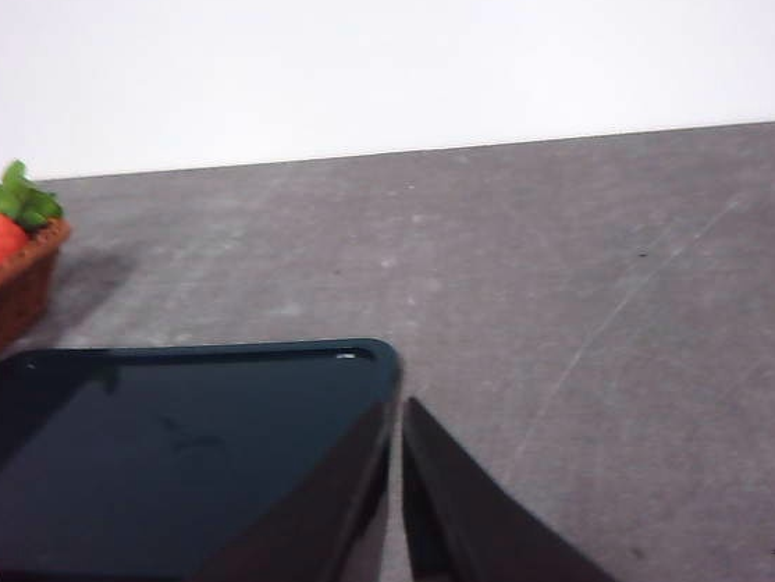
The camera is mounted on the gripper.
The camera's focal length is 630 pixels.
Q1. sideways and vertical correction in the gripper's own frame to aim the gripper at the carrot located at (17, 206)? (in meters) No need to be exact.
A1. left by 0.27 m and down by 0.05 m

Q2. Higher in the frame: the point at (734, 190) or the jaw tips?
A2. the point at (734, 190)

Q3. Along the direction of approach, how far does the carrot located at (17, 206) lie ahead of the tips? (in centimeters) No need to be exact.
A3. 33 cm

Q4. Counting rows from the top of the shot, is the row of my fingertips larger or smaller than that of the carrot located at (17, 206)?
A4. larger

